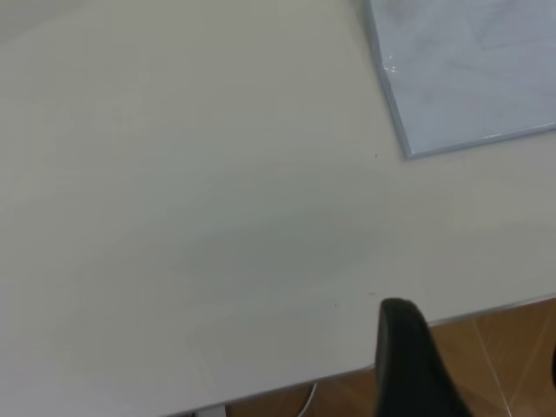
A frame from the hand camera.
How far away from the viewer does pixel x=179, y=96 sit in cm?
59.0 cm
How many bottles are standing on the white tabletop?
There are no bottles on the white tabletop.
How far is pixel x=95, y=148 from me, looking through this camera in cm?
56.8 cm
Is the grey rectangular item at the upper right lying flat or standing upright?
The grey rectangular item is lying flat on the table.
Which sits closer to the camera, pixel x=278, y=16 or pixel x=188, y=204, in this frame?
Pixel x=188, y=204
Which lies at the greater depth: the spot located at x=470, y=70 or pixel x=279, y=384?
The spot located at x=470, y=70
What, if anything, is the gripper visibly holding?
The gripper is not visibly holding anything.
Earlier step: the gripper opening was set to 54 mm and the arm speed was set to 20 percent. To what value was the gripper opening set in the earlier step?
54 mm
